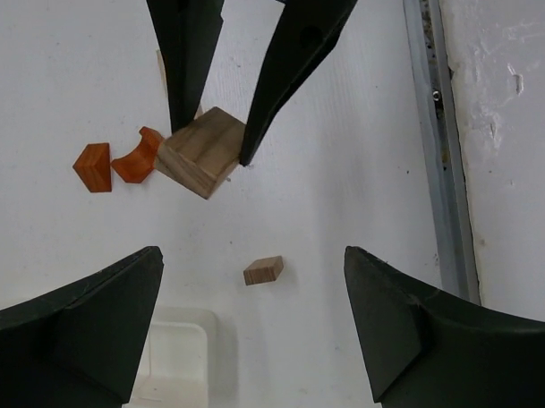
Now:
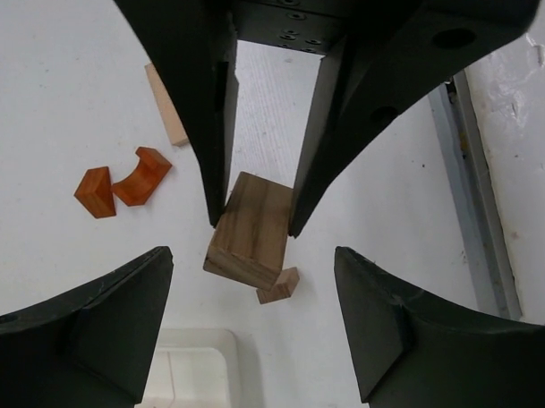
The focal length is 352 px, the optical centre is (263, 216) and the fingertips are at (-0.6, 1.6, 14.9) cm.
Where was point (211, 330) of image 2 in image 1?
[193, 310]
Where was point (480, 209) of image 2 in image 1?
[454, 217]
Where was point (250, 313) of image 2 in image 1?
[233, 295]
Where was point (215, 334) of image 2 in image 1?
[196, 314]
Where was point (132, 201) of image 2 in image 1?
[131, 178]
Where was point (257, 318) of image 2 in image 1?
[239, 301]
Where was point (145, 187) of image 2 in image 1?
[144, 166]
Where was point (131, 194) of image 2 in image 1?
[130, 171]
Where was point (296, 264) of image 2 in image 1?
[282, 253]
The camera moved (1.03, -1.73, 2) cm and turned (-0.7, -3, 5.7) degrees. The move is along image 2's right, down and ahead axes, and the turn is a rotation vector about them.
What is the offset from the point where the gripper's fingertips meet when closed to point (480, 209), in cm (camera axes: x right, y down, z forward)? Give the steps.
Same point in image 1: (454, 217)
Lens distortion: small
With the camera's turn undone = (454, 217) rotated by (0.7, 3, -5.7) degrees = (478, 192)
Shift in y = 192 − 209 = -17 px
Pixels from centre = 192 − 216 = -24 px
Depth = (focal length × move down − pixels from centre × move ahead) ÷ shift = (352 × (-1.73) − (-24) × 2) ÷ (-17) = (-608.96 − (-48)) ÷ (-17) = -560.96 ÷ (-17) = 33.0 cm
Right of the camera ≈ 20.6 cm
Down from the camera ≈ -0.7 cm
Offset = (right, down, depth) − fingertips = (20.6, -0.7, 33.0) − (-0.6, 1.6, 14.9) = (21.2, -2.3, 18.1) cm
Between the fingers? no
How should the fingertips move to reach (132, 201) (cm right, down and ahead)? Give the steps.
Same point in image 1: (131, 178)
Lens distortion: small
With the camera's turn undone = (131, 178) rotated by (0.7, 3, -5.7) degrees = (148, 187)
Shift in x = 148 − 132 = 16 px
Pixels from centre = 148 − 263 = -115 px
Depth = (focal length × move right − pixels from centre × move ahead) ÷ shift = (352 × 1.03 − (-115) × 2) ÷ 16 = (362.56 − (-230)) ÷ 16 = 592.56 ÷ 16 = 37.0 cm
Right of the camera = (x − centre x) × depth ÷ focal length = (132 − 263) × 37.0 ÷ 352 = -13.8 cm
Down from the camera = (y − centre y) × depth ÷ focal length = (201 − 216) × 37.0 ÷ 352 = -1.6 cm
Offset = (right, down, depth) − fingertips = (-13.8, -1.6, 37.0) − (-0.6, 1.6, 14.9) = (-13.2, -3.2, 22.1) cm
Between the fingers? no
